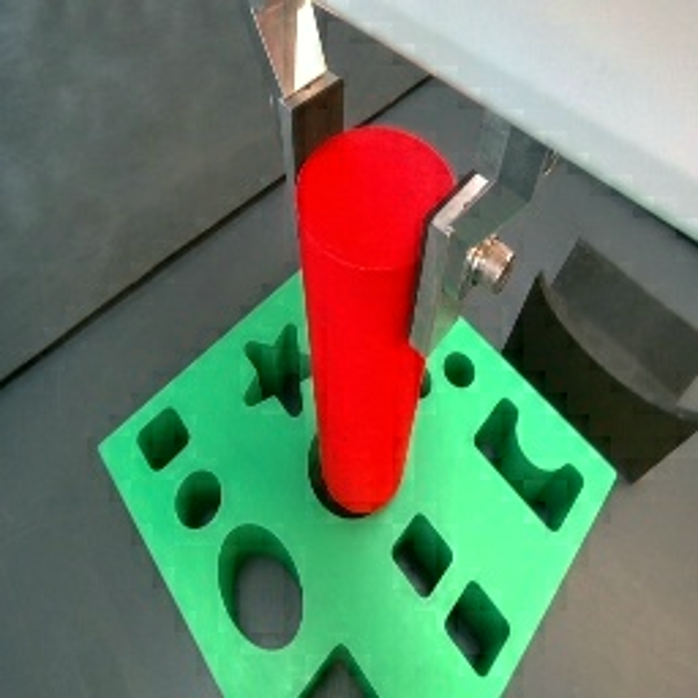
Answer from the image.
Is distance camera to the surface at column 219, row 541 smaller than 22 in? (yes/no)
Yes
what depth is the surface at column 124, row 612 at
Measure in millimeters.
263 mm, roughly.
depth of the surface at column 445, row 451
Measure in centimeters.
It's 26.4 cm away.
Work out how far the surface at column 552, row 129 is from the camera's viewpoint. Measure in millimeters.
I'd estimate 68 mm.
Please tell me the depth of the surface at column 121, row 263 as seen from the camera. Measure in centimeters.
It's about 36.8 cm away.
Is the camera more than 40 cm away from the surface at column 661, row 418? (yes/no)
No
